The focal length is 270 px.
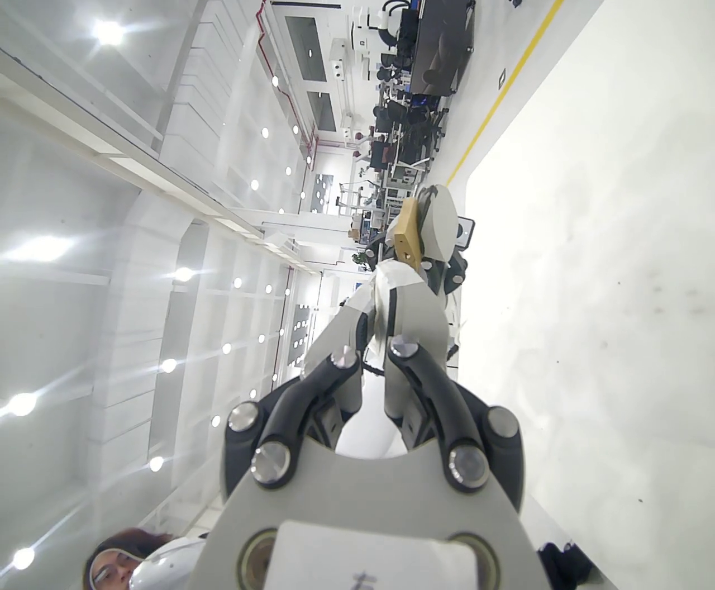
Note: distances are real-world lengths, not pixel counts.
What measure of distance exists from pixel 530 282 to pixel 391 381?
0.38 metres

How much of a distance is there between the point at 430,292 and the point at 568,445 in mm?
323

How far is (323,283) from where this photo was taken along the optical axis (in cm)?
624.5

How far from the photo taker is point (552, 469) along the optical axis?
30.5cm

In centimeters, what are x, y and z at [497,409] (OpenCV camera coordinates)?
(3.7, 3.5, 7.3)

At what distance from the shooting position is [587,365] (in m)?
0.27

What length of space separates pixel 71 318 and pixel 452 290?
3524 millimetres

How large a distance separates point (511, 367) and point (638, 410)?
208 millimetres

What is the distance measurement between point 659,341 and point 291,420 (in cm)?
28.5

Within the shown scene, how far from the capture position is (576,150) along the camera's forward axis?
0.31 m

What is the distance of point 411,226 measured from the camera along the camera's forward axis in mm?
176

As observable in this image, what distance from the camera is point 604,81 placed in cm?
27.0

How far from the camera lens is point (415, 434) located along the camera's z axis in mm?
82

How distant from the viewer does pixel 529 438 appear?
355 mm

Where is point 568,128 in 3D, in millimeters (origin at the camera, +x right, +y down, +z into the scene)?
(259, -196, 329)

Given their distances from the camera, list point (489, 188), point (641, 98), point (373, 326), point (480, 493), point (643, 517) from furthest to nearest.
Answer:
point (489, 188) → point (641, 98) → point (643, 517) → point (373, 326) → point (480, 493)

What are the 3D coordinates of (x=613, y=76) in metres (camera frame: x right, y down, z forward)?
(0.258, -0.214, 0.257)

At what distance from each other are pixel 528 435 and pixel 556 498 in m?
0.08

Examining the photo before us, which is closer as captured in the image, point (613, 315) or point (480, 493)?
point (480, 493)

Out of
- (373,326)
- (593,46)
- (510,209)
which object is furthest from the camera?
(510,209)

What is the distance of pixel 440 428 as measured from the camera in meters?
0.07

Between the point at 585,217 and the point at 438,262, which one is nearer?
the point at 438,262

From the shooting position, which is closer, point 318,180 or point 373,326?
point 373,326
